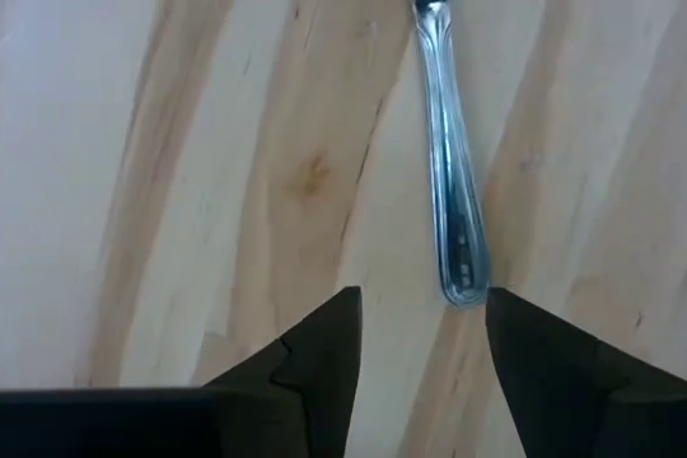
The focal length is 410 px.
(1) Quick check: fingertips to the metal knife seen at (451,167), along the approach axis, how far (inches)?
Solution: Roughly 2.2 inches.
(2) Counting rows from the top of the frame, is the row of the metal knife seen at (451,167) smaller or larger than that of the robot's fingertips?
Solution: The row number is smaller for the metal knife seen at (451,167).
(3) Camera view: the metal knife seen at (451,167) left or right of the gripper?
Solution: Looks like right.
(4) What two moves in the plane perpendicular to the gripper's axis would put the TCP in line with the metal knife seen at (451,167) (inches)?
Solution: It's 0.5 inches to the right and 1.0 inches up in the gripper's frame.
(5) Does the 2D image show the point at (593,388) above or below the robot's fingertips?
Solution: The point at (593,388) appears below the robot's fingertips in the 2D image.
